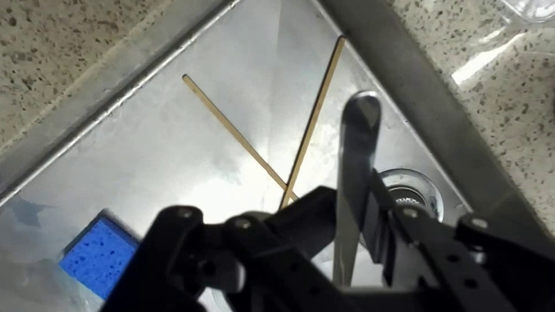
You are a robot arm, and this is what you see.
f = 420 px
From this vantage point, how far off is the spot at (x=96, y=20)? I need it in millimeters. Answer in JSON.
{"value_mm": 285}
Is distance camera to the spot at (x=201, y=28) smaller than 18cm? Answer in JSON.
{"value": false}
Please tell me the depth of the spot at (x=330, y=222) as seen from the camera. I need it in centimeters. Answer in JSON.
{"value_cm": 15.4}
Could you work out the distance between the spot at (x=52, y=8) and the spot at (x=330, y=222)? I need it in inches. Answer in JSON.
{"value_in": 9.7}
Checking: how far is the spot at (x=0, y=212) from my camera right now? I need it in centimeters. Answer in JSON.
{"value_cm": 45.4}
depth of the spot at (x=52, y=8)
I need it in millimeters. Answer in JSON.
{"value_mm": 280}
